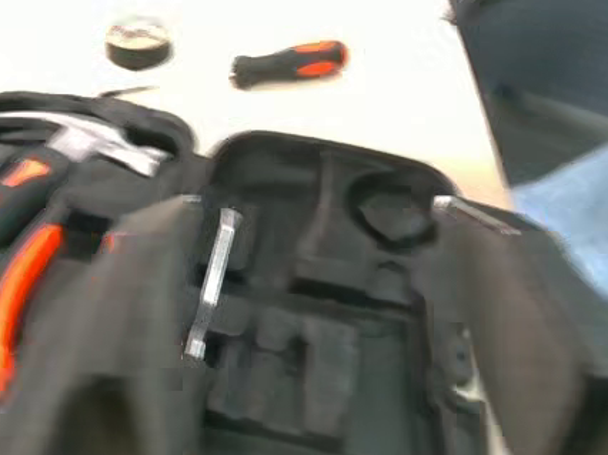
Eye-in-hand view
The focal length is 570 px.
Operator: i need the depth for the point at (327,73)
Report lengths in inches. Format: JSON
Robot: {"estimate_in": 16.4}
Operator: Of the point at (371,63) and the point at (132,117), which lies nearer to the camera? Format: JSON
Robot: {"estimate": "point at (132,117)"}
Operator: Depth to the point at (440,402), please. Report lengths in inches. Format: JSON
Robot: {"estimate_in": 9.2}
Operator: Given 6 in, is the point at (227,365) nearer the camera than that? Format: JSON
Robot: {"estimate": false}
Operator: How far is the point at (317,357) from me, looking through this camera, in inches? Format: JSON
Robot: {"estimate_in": 9.5}
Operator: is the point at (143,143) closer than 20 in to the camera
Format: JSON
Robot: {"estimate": true}
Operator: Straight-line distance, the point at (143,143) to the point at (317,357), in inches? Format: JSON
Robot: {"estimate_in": 6.5}
